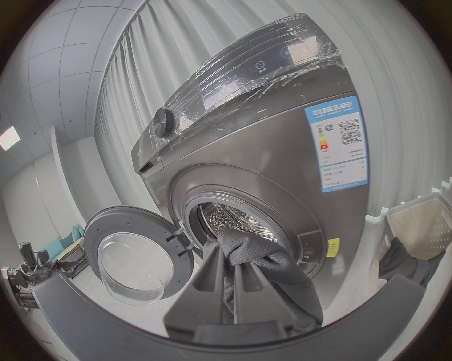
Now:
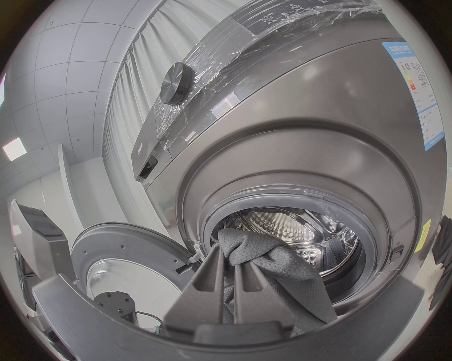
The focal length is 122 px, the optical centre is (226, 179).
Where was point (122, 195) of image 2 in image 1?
[114, 175]
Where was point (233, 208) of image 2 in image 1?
[203, 200]
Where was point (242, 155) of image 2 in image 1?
[203, 173]
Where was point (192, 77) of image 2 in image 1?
[173, 122]
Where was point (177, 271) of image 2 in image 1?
[166, 239]
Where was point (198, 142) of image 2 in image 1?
[180, 162]
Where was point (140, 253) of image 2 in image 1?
[141, 227]
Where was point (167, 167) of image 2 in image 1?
[160, 170]
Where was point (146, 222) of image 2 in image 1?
[138, 201]
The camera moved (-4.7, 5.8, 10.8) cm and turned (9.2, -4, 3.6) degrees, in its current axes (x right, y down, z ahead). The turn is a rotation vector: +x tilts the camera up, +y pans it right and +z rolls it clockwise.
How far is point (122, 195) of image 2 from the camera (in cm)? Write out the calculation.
Same point in image 1: (114, 175)
Lens distortion: too large to triangulate
Depth by eye ~ 226.6 cm
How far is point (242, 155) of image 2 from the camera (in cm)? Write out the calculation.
Same point in image 1: (203, 173)
Lens distortion: small
With the camera's turn undone = (203, 173) rotated by (-9.2, 4, -3.6) degrees = (212, 194)
Shift in y = 194 - 155 = 39 px
Pixels from centre = 194 - 179 = 15 px
Depth = (focal length * move down - pixels from centre * move ahead) / shift = (122 * 5.8 - 15 * 10.8) / 39 = (707.6 - 162) / 39 = 545.6 / 39 = 14.0 cm
